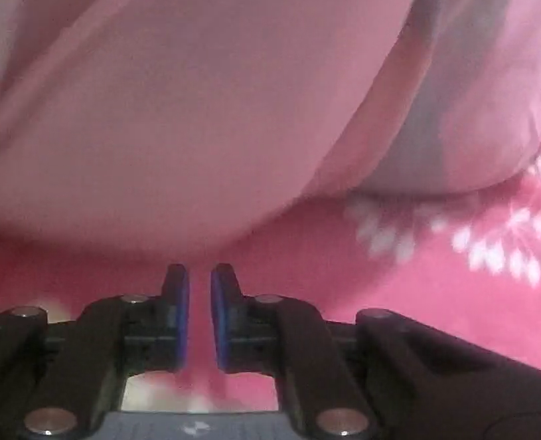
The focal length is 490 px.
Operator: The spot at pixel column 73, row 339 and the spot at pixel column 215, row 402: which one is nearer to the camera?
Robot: The spot at pixel column 73, row 339
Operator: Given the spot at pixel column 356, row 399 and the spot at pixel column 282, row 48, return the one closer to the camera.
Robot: The spot at pixel column 356, row 399
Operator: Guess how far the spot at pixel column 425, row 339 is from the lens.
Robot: 8.4 centimetres
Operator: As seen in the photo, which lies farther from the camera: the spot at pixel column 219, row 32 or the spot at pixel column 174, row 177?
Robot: The spot at pixel column 174, row 177
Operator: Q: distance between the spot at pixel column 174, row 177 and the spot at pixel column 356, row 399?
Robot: 11.6 centimetres
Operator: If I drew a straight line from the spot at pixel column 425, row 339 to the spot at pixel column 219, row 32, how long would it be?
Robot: 9.3 centimetres
